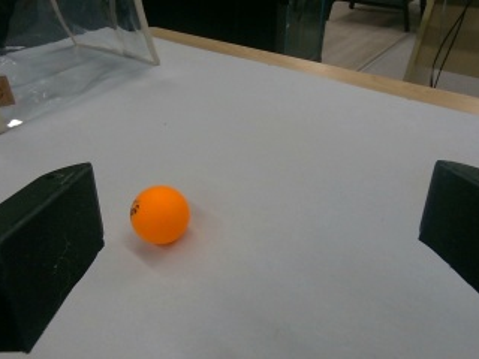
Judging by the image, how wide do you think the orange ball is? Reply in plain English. Somewhere near 0.038 m.
